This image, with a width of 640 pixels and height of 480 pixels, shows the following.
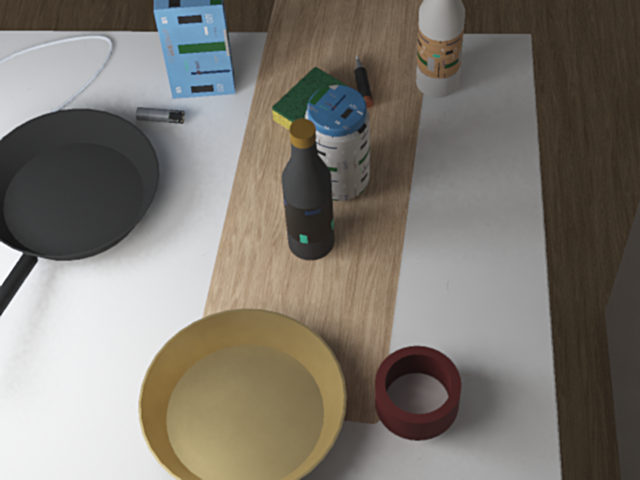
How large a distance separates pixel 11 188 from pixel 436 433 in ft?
2.161

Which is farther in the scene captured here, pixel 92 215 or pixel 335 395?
pixel 92 215

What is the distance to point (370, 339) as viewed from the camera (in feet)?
4.906

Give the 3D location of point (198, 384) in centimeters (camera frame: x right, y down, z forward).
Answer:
(-14.5, 17.3, 146.6)

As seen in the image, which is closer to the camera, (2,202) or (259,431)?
(259,431)

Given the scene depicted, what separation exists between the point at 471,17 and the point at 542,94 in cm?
27.8

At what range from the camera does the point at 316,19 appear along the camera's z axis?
179.1cm

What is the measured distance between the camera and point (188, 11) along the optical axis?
157.6 centimetres

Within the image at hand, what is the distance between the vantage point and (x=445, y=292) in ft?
5.015

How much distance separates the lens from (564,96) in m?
2.735

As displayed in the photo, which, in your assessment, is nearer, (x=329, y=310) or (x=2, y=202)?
(x=329, y=310)

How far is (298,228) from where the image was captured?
1504 millimetres

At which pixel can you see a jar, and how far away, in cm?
[342,138], 149.9 cm

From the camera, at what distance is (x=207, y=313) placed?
1524 millimetres

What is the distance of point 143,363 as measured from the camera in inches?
58.63

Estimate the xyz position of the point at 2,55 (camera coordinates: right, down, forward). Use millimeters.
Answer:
(-460, -267, 1775)

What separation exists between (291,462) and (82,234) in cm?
42.3

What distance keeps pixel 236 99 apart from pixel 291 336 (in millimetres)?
403
